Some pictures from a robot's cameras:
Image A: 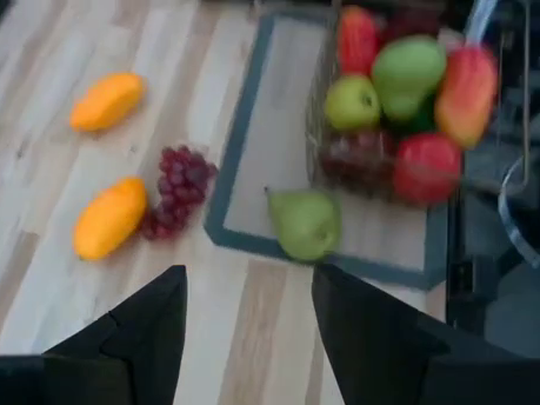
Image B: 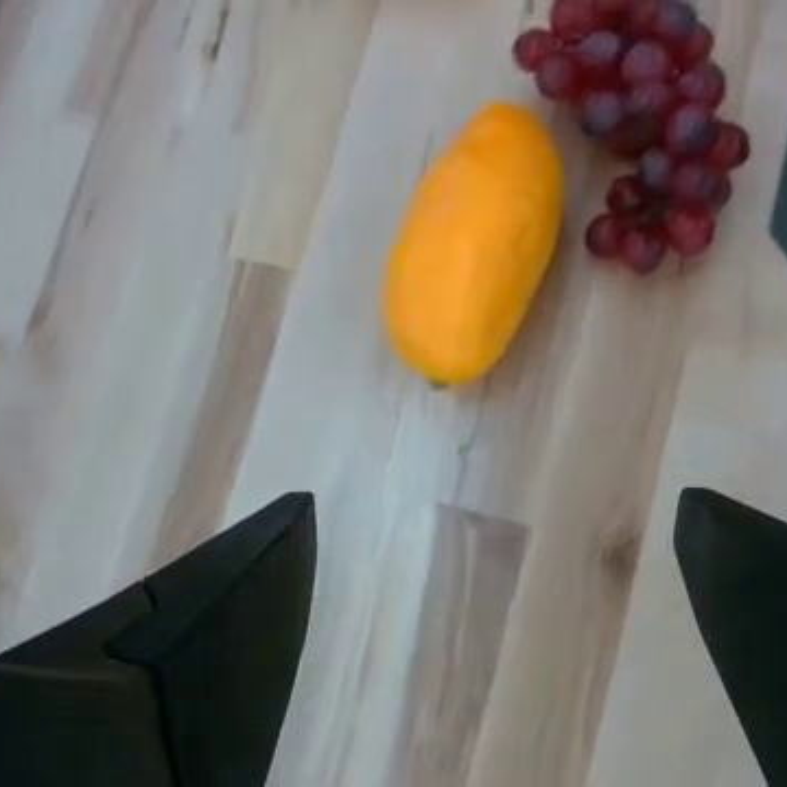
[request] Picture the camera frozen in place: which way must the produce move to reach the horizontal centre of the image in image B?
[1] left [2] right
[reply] [1]
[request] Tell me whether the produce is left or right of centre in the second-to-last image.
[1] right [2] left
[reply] [2]
